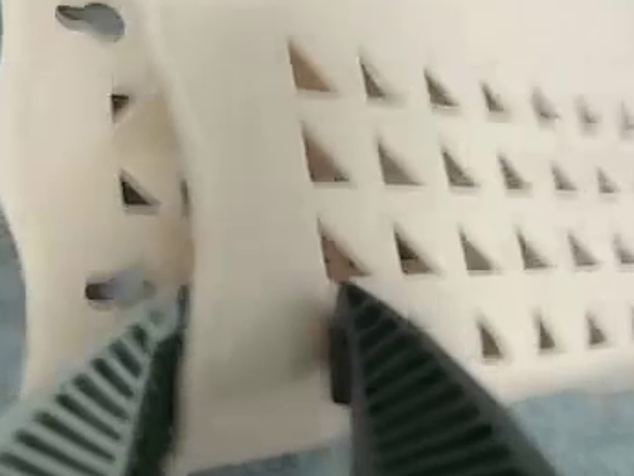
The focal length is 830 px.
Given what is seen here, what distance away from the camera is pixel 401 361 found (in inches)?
4.45

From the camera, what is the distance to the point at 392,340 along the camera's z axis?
0.117 meters

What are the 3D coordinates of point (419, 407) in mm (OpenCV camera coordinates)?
(13, 21, 104)

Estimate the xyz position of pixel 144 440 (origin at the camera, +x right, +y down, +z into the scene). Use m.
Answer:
(-0.021, 0.025, 0.102)

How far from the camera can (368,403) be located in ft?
0.345

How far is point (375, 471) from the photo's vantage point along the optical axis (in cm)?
9.4

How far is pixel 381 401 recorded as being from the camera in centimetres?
10.5

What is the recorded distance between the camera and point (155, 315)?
0.405 ft

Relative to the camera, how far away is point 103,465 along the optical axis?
93mm

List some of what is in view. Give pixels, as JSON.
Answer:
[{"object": "basket", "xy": [493, 193]}]

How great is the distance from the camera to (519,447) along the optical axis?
96mm
